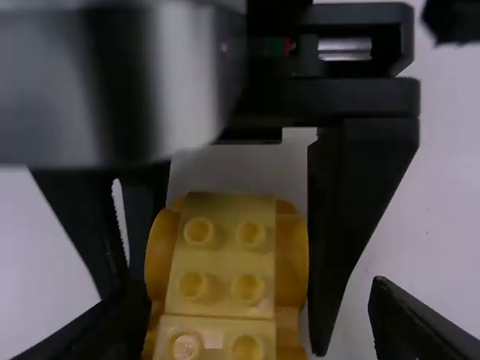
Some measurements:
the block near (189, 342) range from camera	76 millimetres
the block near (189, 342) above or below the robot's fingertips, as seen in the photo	below
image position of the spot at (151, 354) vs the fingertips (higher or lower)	lower
